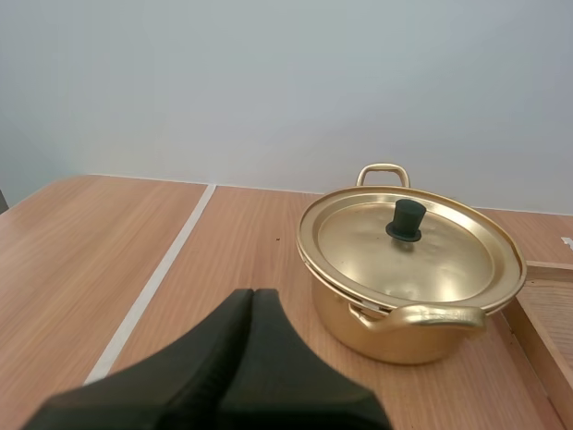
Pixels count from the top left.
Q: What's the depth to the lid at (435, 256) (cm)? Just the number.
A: 25.7
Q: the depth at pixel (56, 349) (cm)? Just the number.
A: 26.4
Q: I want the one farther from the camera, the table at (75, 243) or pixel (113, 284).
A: table at (75, 243)
